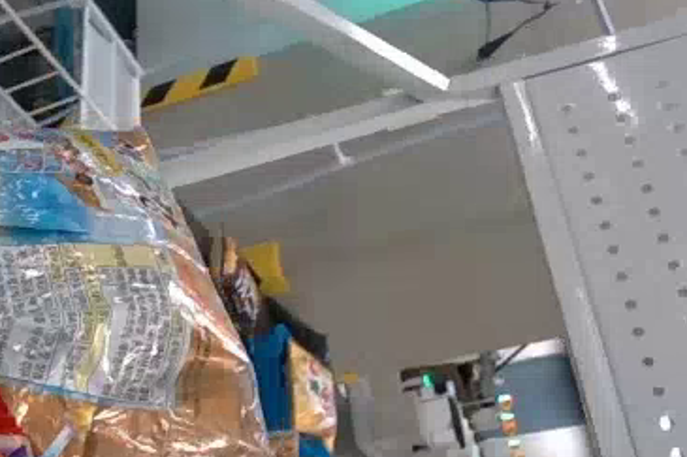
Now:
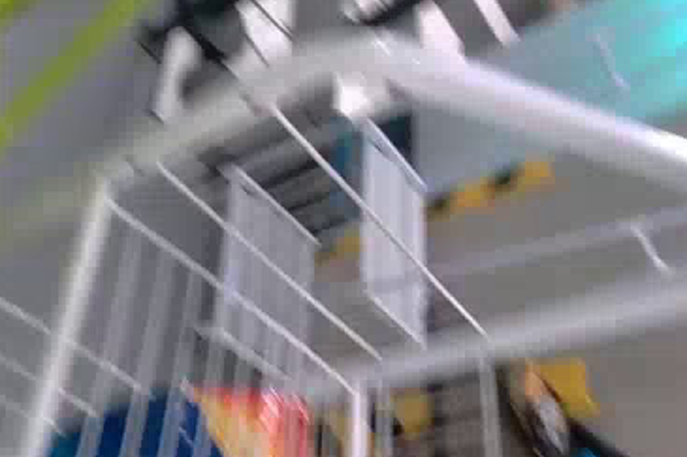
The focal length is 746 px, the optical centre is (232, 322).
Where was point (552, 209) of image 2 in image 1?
[259, 104]
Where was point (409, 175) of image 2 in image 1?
[126, 58]
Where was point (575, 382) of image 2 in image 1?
[270, 263]
